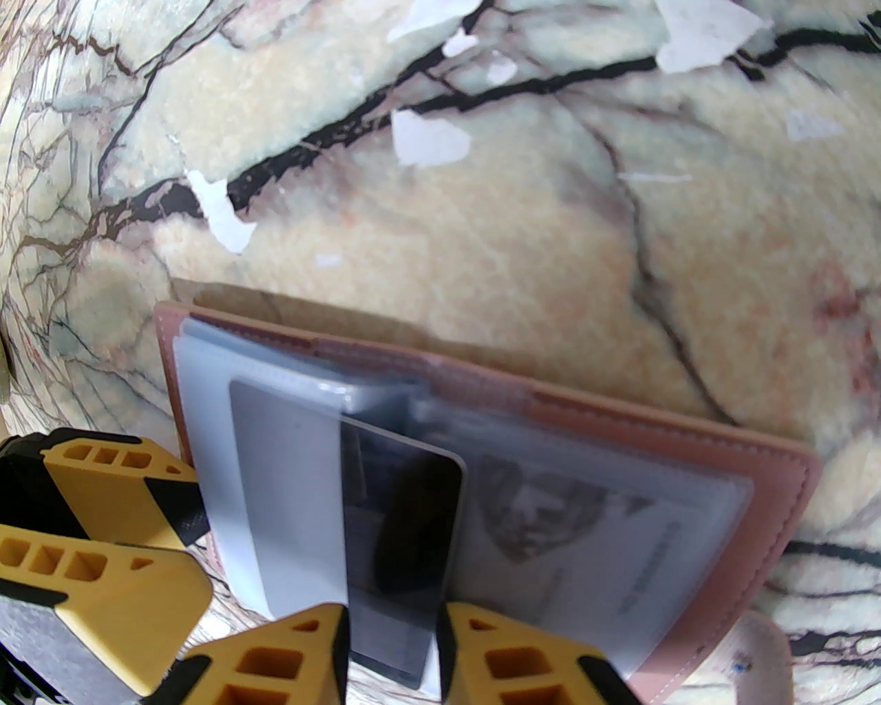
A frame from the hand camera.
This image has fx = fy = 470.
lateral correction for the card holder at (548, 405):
right
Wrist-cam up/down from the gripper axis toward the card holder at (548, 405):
up
